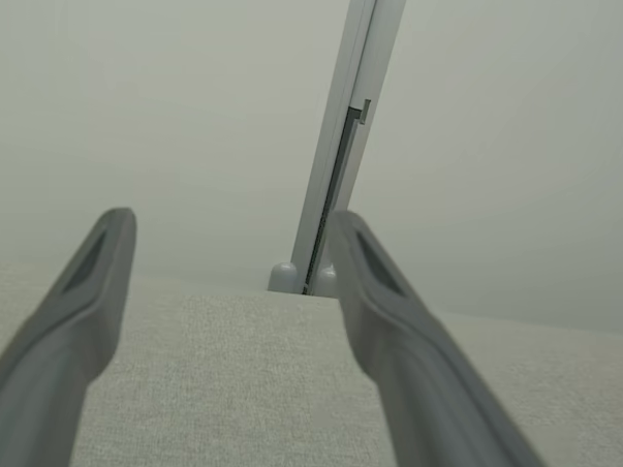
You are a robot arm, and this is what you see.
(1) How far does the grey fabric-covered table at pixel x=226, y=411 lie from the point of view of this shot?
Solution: 12.7 in.
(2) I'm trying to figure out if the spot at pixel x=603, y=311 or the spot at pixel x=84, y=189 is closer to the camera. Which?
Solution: The spot at pixel x=84, y=189.
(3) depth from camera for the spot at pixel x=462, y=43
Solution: 27.6 in.
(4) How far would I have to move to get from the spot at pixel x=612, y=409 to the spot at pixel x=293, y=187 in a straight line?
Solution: 18.4 in.
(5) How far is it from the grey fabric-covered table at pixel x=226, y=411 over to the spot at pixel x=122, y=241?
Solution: 10.1 in.
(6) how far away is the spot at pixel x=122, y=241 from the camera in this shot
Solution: 3.6 in.
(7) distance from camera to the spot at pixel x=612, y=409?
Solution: 16.5 in.
